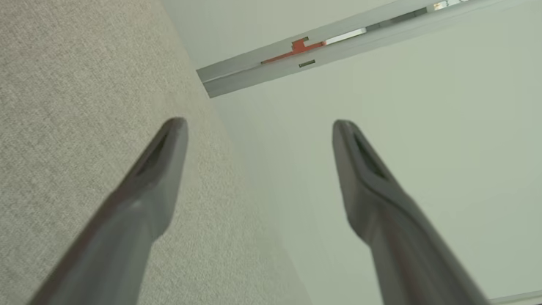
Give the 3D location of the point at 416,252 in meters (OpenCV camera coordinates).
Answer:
(0.027, 0.018, 0.070)

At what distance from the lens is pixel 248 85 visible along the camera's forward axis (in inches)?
30.43

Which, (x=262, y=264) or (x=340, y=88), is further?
(x=340, y=88)

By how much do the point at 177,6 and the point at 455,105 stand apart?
2.041 ft

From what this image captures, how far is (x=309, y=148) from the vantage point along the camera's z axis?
0.861 metres

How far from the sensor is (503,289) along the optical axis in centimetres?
112.6

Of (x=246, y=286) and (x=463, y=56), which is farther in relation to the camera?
(x=463, y=56)

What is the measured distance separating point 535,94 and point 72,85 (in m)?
0.879

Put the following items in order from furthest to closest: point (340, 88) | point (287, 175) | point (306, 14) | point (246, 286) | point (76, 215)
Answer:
point (287, 175), point (340, 88), point (306, 14), point (246, 286), point (76, 215)

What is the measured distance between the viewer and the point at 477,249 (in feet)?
3.395

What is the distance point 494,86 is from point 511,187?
28.9 centimetres

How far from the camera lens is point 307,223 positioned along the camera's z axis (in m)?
1.003

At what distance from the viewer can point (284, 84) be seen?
769mm

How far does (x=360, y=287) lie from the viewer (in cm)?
114.8

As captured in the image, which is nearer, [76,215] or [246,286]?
[76,215]

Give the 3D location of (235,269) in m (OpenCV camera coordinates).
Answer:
(-0.039, 0.125, 0.397)

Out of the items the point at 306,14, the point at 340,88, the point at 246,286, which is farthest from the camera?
the point at 340,88

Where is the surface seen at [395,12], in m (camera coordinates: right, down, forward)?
(0.240, -0.270, 0.675)

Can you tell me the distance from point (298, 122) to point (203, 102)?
412 mm

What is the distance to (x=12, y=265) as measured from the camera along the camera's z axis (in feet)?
0.540

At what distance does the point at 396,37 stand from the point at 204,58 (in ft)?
1.290

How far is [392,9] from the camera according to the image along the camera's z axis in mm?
674

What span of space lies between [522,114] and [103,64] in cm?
85.9
